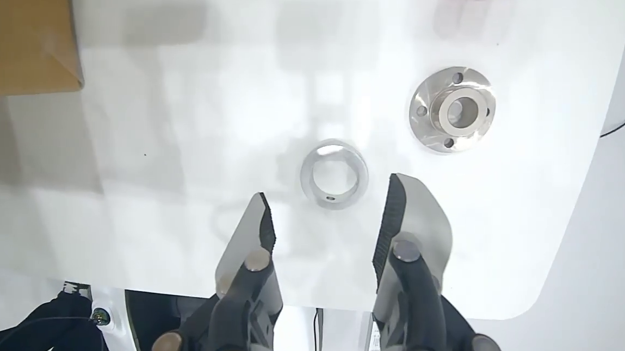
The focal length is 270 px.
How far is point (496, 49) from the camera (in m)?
0.171
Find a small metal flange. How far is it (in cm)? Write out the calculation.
Pixel: (454, 105)
Endpoints: (410, 124), (493, 96)
Span in pixels = √((493 − 410)² + (124 − 96)²) = 88 px
Physical span ≈ 5.9 cm
Distance = focal length × physical span ÷ span in pixels = 270 × 5.9 ÷ 88 = 18.1 cm
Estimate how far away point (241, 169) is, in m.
0.211
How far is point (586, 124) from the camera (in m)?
0.181
